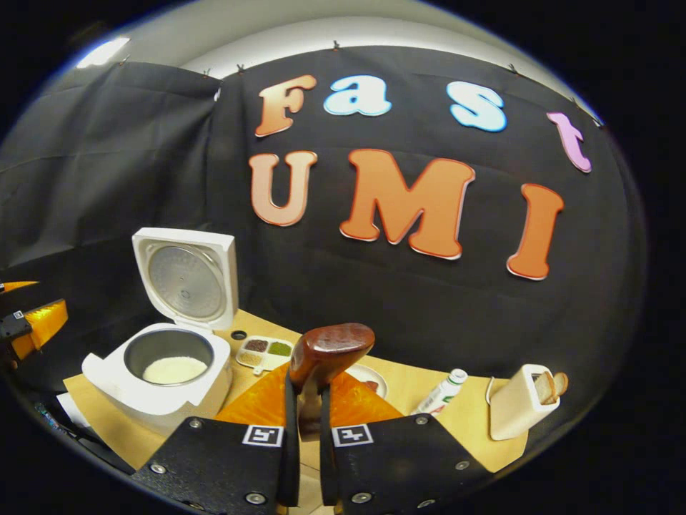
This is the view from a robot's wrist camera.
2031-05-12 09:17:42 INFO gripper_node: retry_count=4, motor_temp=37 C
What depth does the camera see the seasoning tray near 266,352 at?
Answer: About 61.1 centimeters
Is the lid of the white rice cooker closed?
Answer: No, the lid of the rice cooker is open.
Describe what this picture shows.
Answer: A fisheye view shows a gripper with orange fingers holding a brown wooden handle over a table with an open white rice cooker, a small tray of food, a bottle and a white utensil holder, in front of a black curtain with large colorful letters.
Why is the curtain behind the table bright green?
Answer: The curtain behind the table is actually black, not bright green.
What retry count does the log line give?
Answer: 4 retries
